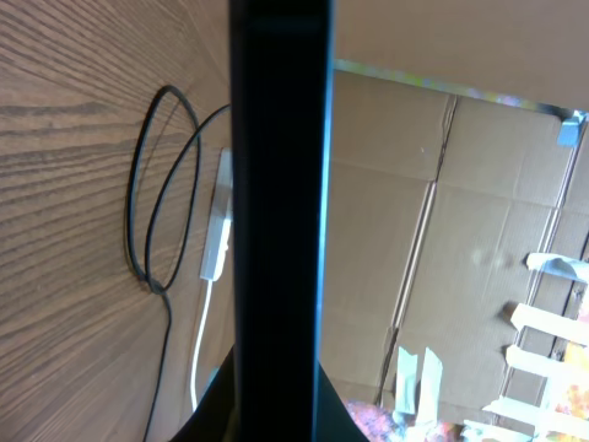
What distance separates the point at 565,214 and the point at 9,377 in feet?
3.726

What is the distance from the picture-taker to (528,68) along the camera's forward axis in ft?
2.427

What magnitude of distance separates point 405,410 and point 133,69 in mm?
1082

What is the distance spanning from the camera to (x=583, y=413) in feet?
3.426

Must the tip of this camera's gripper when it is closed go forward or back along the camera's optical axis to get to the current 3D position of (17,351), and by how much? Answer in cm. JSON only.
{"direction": "forward", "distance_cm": 10.7}

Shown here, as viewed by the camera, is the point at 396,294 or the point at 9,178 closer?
the point at 9,178

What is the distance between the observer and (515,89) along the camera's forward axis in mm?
852

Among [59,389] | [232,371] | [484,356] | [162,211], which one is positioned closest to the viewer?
[232,371]

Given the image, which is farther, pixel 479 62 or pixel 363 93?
pixel 363 93

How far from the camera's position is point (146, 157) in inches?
12.61

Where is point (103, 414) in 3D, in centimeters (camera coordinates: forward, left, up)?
(33.9, 16.7, -16.9)

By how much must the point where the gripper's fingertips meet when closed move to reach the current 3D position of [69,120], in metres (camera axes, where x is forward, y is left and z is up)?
(0.113, 0.116, 0.088)

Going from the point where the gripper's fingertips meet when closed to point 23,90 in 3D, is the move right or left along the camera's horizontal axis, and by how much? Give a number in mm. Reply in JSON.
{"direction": "left", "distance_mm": 115}

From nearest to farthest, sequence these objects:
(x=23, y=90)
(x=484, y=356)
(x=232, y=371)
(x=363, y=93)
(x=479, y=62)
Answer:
(x=232, y=371)
(x=23, y=90)
(x=479, y=62)
(x=363, y=93)
(x=484, y=356)

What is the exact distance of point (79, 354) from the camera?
271 millimetres

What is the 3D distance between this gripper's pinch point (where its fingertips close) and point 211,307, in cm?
68.4

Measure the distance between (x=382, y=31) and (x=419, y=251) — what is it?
1.750 feet

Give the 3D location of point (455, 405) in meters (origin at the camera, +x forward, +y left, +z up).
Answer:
(1.056, -0.423, -0.485)

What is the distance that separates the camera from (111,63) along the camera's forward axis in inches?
9.32

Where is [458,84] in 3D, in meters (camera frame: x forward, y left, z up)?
(0.901, -0.365, 0.305)

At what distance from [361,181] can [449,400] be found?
24.49 inches

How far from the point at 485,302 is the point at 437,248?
18.5cm

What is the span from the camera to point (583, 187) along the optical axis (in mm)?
984

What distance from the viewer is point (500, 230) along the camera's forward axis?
1.001 meters

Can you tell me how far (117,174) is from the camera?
0.902 ft

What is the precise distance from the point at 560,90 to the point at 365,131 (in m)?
0.401

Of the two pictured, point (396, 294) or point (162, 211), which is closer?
point (162, 211)
